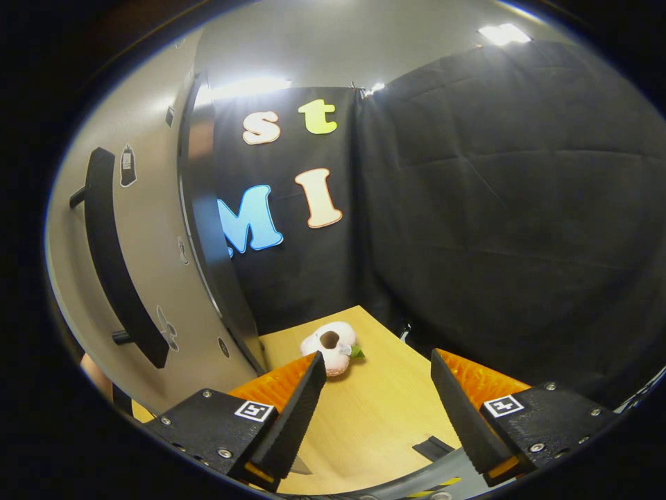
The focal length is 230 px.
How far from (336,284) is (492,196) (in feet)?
2.359

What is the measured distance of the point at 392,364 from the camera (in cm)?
52.1

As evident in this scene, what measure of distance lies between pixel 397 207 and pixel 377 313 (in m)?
0.580

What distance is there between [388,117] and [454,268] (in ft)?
2.600

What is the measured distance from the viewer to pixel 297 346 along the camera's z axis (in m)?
0.656

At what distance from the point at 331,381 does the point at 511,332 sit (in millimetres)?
615

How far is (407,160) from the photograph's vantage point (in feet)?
2.533

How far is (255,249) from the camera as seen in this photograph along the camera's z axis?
2.755 ft

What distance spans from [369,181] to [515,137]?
0.666 m

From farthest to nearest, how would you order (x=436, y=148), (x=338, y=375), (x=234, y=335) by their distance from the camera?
(x=436, y=148) → (x=338, y=375) → (x=234, y=335)

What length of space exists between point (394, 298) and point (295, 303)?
462mm

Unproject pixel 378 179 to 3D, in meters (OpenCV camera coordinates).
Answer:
(0.194, -0.360, 0.925)

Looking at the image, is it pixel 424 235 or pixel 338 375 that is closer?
pixel 338 375

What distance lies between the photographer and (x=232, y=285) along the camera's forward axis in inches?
20.78

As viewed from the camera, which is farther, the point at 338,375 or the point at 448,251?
the point at 448,251

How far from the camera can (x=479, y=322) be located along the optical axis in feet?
2.044

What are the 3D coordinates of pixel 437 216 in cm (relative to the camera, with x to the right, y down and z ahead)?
(37.1, -14.1, 71.9)

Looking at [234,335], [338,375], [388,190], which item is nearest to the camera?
[234,335]

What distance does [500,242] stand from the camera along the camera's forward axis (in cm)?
52.9

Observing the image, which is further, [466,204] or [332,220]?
[332,220]

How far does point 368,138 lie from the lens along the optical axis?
931mm

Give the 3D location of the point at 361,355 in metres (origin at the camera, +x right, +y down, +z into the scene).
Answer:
(0.069, 0.335, 0.547)

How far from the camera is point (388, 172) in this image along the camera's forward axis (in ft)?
2.842
